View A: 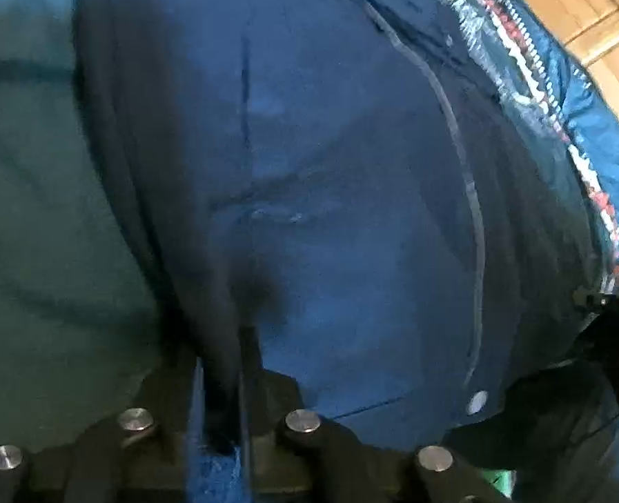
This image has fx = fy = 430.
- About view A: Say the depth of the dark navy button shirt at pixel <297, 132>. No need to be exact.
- Approximately 176 millimeters
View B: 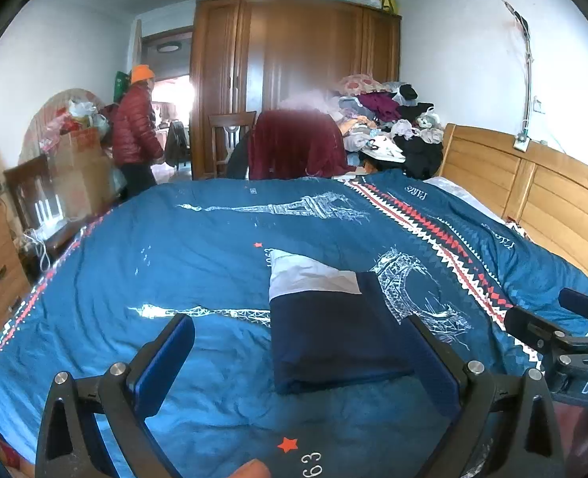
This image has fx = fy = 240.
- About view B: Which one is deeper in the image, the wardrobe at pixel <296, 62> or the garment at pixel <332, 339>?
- The wardrobe
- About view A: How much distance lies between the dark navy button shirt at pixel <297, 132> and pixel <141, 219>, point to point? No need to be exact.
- Approximately 83 millimeters
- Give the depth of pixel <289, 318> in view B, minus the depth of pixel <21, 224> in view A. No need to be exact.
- 376 millimeters
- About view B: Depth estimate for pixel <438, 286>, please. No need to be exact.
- Approximately 580 millimeters
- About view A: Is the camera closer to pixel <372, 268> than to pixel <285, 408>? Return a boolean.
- False
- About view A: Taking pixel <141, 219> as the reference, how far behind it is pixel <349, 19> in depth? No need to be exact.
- Approximately 150 millimeters
